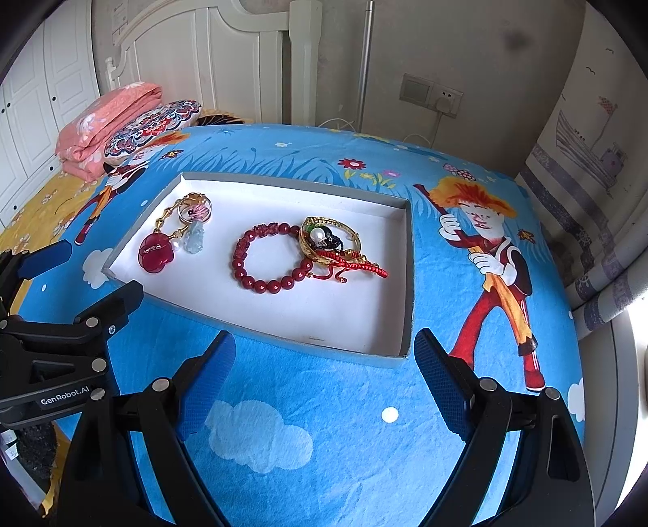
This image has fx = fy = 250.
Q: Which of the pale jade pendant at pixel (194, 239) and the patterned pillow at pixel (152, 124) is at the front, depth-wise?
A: The pale jade pendant
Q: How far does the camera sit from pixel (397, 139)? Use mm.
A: 680 mm
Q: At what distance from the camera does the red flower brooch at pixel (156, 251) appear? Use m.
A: 0.203 m
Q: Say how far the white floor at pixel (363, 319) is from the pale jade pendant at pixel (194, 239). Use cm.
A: 17.9 cm
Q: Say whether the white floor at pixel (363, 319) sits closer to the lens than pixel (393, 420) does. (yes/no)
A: No
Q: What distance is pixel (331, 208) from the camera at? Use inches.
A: 10.7 in
